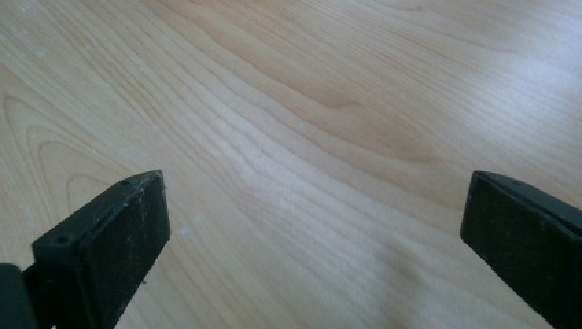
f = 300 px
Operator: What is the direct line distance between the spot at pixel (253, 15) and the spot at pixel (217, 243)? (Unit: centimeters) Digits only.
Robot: 15.3
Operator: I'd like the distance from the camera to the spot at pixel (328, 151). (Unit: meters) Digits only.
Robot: 0.148
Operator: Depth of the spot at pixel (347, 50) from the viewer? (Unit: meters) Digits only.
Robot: 0.182
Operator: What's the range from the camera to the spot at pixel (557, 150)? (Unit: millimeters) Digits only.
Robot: 144
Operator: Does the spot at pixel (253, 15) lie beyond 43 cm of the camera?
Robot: No
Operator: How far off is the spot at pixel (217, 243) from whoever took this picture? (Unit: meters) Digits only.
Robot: 0.127
